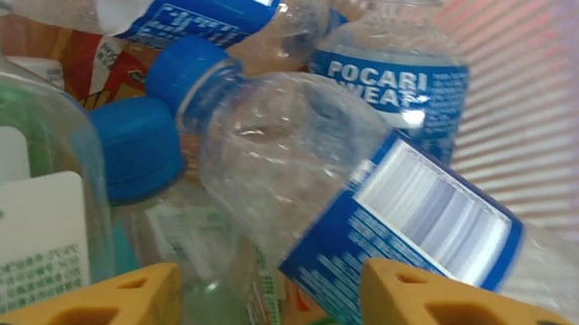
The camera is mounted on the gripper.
(1) Should the robot move its gripper left or right to line up with the bottle at [387, 56]? Return JSON.
Solution: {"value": "right"}
(2) Does the blue label at [403, 208] have to be shifted right or left in the frame to come in line with the gripper? Return JSON.
Solution: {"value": "left"}
(3) To drag the blue label at [403, 208] across to the bottle at [387, 56], does it go up or down in the image? Return JSON.
Solution: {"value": "up"}
(4) With a forward move of 3.2 centimetres, do the fingertips end up beyond where they'd be level with the bottle at [387, 56]? Return JSON.
Solution: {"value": false}
